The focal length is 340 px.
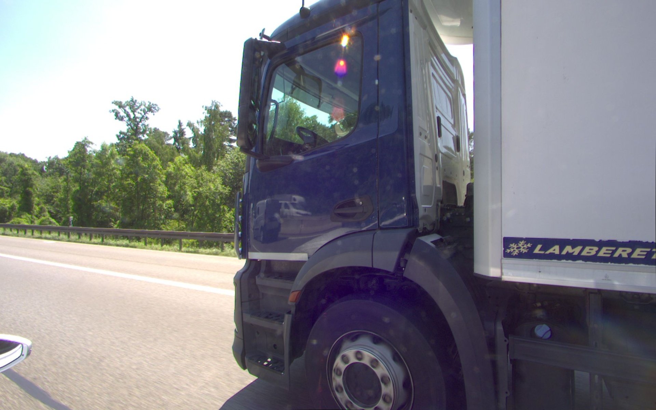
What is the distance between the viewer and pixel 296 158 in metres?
2.41

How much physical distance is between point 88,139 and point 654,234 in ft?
163

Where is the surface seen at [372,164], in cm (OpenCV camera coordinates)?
(27, -28, 207)

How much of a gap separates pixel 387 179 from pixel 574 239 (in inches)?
37.8

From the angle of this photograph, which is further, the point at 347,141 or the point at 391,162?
the point at 347,141

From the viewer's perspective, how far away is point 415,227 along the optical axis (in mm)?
1936

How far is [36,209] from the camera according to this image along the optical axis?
52.4m

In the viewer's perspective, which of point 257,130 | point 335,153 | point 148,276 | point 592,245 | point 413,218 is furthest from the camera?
point 148,276

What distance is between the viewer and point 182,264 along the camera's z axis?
10036mm

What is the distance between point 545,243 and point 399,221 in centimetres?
73

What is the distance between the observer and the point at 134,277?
8.00 m

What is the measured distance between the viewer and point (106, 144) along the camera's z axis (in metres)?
35.0

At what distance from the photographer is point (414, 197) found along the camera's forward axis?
6.37 ft

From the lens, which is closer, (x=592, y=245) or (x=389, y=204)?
(x=592, y=245)

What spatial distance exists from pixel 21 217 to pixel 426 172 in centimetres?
6460

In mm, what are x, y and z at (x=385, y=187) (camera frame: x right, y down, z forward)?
(346, -139, 2037)

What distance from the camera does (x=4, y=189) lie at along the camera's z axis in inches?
2300

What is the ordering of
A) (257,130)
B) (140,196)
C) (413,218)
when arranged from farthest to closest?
(140,196), (257,130), (413,218)

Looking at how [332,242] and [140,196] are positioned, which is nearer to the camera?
[332,242]

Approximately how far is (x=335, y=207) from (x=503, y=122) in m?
1.08

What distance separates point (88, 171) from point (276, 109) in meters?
47.8

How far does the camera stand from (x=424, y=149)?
1.92 meters

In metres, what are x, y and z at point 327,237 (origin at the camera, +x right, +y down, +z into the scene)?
(-0.01, 0.17, 2.27)
